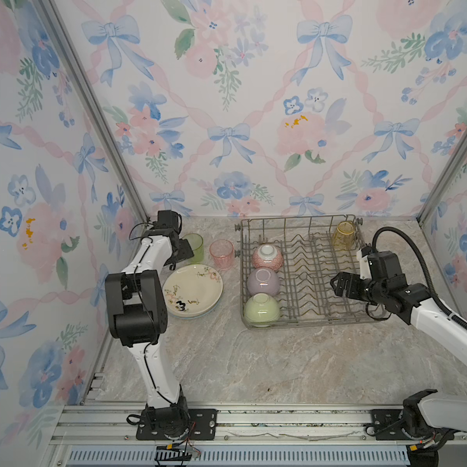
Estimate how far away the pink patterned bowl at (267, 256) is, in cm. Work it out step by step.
Endpoints: (252, 254), (282, 259)
Real size ≈ 10.7 cm
Size in pixels = √((282 - 252)² + (259 - 254)²) = 30 px
Focal length ≈ 290 px
Distance = focal length · real size / size in pixels = 290 · 10.7 / 30 = 103.4 cm
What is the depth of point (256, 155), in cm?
104.5
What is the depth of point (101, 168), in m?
0.966
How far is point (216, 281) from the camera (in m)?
0.997
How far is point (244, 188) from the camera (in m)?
1.159
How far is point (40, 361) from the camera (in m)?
0.688
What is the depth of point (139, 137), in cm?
98.4
